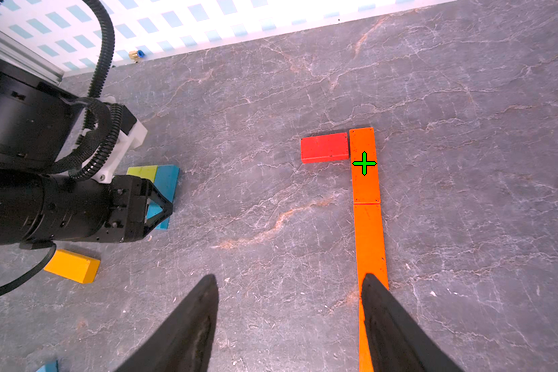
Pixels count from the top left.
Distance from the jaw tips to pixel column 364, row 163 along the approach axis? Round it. ~0.18 m
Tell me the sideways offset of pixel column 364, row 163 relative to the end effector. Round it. right by 0.09 m
